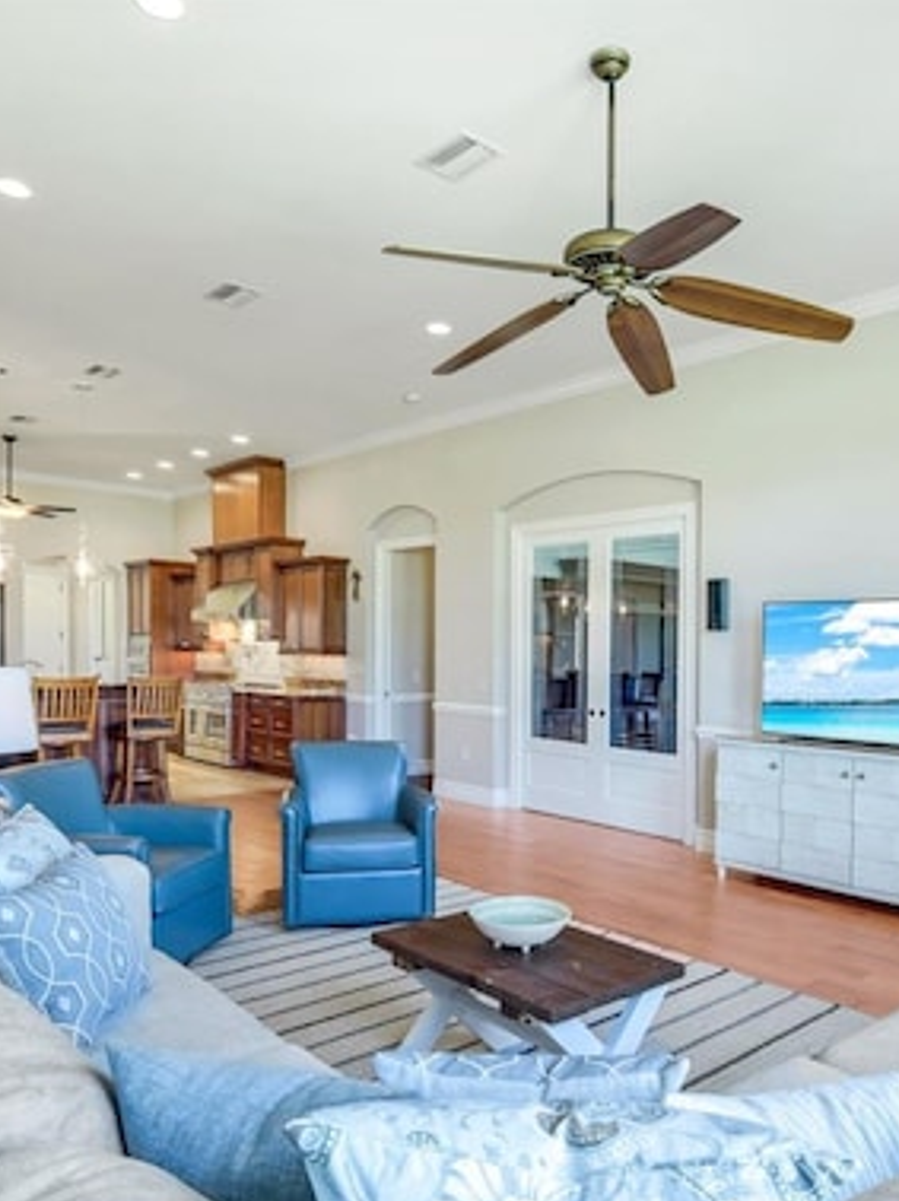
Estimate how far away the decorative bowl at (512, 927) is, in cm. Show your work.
Edge pixels: (466, 914), (571, 914)
Real span ~ 31.6 cm
Apparent span = 571 - 466 = 105 px
Focal length ~ 950 px
Distance from the camera = focal length * real span / apparent span = 950 * 31.6 / 105 = 285.9 cm
